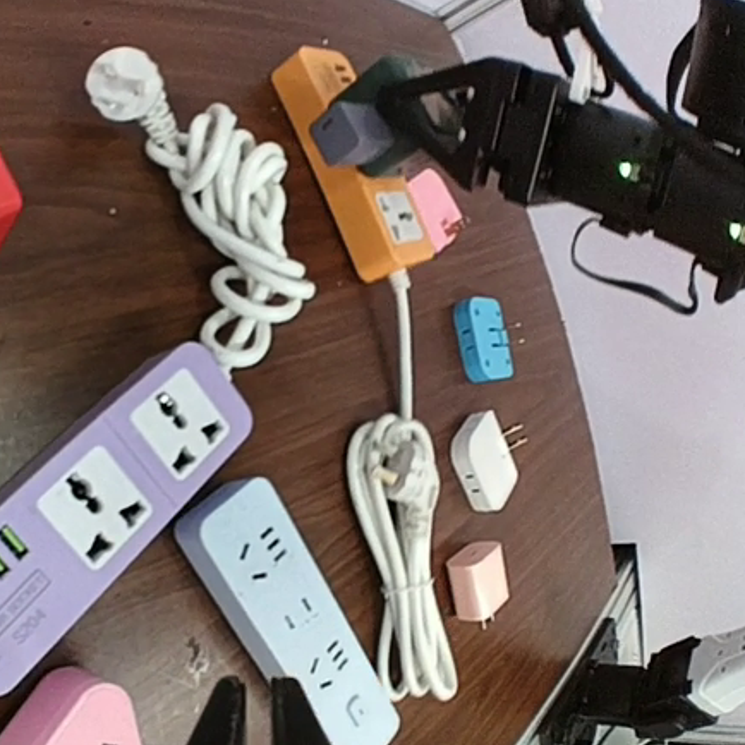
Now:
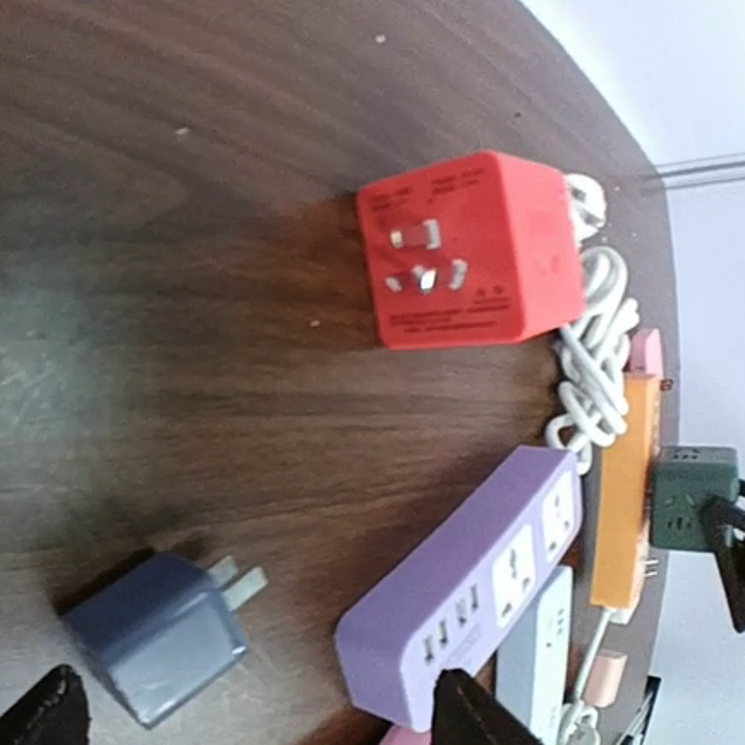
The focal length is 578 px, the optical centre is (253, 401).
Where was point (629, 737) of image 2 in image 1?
[609, 619]
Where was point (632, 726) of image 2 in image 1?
[612, 606]
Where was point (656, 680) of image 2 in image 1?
[629, 547]
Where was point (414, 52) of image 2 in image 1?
out of view
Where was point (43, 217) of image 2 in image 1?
out of view
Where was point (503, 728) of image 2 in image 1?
on the gripper
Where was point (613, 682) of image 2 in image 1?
[492, 580]
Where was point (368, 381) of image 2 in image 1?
out of view
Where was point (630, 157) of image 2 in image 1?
[360, 5]
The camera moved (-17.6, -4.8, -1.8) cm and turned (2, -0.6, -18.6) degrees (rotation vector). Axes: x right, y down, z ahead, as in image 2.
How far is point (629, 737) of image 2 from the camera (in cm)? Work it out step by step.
Same point in image 1: (609, 619)
Lens distortion: too large to triangulate
Estimated depth ≈ 55.2 cm
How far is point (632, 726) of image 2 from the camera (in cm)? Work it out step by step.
Same point in image 1: (612, 606)
Lens distortion: too large to triangulate
Estimated depth ≈ 56.9 cm
